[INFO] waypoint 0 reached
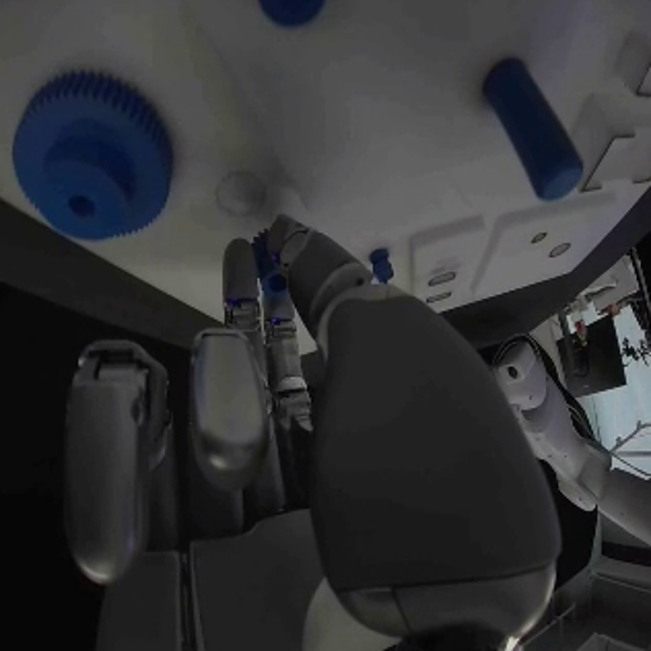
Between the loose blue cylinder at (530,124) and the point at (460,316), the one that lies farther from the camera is the point at (460,316).
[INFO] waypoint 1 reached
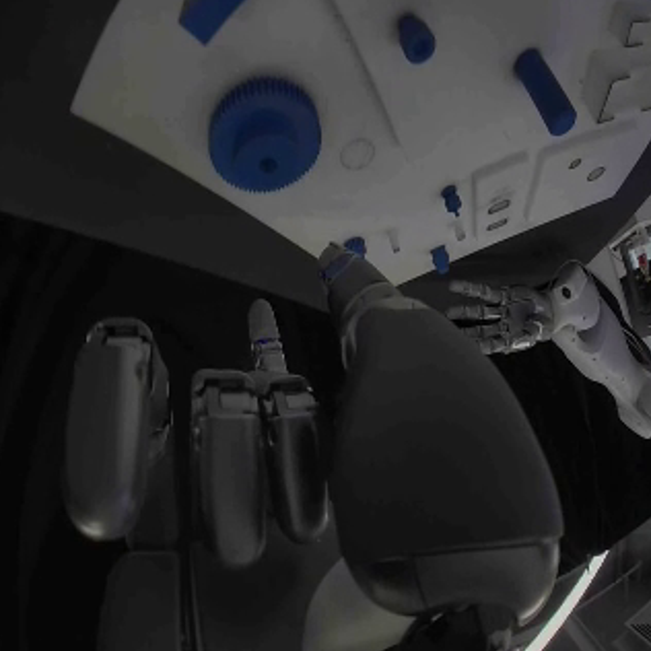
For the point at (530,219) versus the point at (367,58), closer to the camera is the point at (367,58).
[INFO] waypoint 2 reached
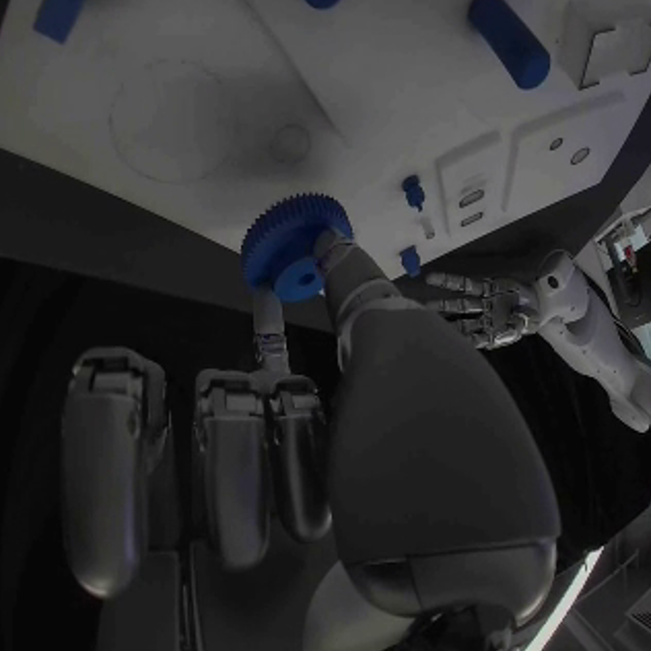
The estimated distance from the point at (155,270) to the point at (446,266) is 14.6 inches.
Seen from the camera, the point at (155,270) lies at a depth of 8.1 inches.
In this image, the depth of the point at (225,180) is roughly 6.0 inches.
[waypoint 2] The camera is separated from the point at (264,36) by 3.5 inches.
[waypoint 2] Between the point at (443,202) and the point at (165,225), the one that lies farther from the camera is the point at (443,202).
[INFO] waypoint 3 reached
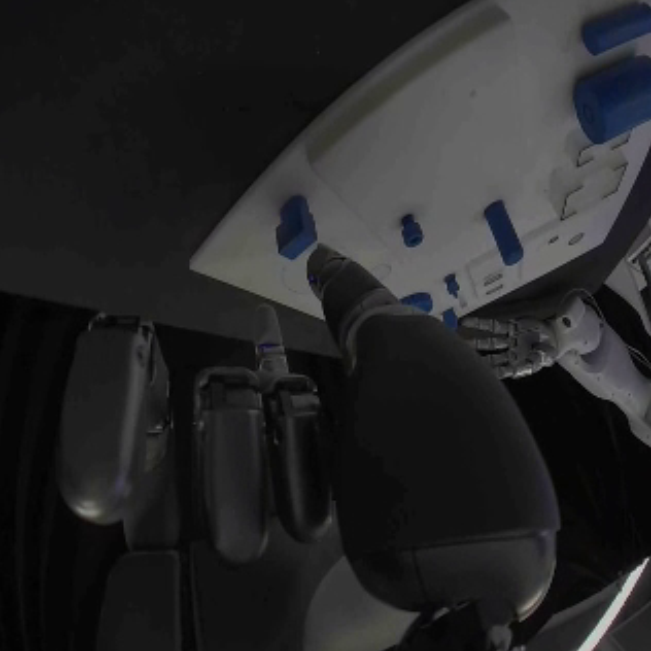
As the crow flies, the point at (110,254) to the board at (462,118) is 9.1 inches.
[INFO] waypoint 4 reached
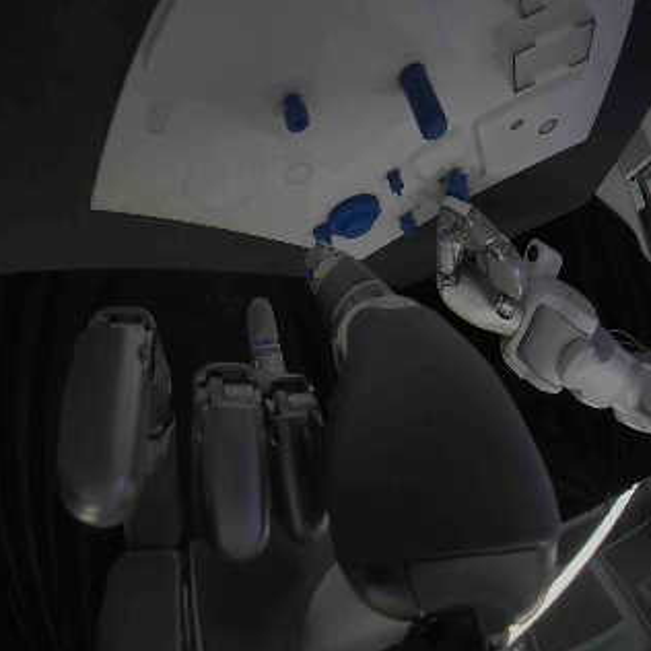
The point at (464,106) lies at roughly 7.3 inches from the camera.
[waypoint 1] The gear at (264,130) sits 4.7 inches from the camera.
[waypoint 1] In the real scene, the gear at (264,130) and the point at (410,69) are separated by 2.9 inches, point to point.
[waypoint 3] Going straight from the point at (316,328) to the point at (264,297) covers 4.0 inches.
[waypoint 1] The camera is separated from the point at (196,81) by 4.1 inches.
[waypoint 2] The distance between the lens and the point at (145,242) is 6.8 inches.
